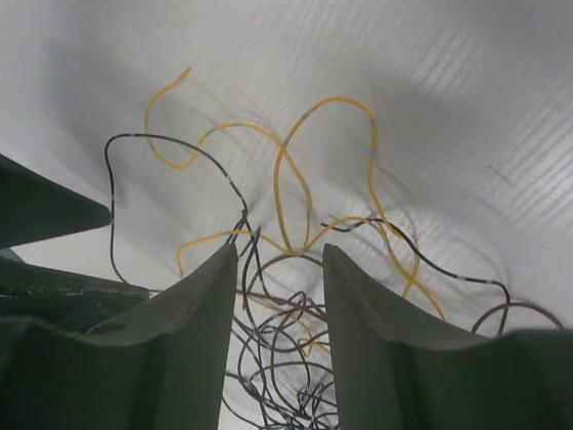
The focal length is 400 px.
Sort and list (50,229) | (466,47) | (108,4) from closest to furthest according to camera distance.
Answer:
1. (466,47)
2. (108,4)
3. (50,229)

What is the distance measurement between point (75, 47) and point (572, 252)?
0.27 meters

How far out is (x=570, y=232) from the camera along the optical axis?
151mm

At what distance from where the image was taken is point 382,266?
7.43 inches

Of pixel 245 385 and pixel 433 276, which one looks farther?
pixel 245 385

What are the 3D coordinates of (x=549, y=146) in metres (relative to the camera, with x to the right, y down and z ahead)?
(0.096, -0.025, 0.145)

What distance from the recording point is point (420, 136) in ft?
0.53

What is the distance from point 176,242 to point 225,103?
0.300 ft

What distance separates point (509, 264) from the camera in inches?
6.47

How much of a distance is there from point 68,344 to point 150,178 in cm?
20.2

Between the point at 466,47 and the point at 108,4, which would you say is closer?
the point at 466,47

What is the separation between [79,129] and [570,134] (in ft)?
0.83

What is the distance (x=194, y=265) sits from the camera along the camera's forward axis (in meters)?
0.24

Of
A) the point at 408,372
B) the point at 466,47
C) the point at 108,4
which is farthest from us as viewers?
the point at 108,4

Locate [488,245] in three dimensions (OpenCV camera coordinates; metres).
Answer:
(0.084, 0.012, 0.165)

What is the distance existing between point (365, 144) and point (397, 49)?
1.56 inches

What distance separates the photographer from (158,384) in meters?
0.07

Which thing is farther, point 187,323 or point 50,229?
point 50,229

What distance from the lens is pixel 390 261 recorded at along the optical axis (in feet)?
0.61

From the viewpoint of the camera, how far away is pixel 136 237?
25.3 cm

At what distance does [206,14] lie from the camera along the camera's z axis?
0.18m

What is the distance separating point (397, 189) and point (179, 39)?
0.13 meters

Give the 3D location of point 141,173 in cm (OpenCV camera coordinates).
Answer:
(-8.5, -2.4, 23.4)
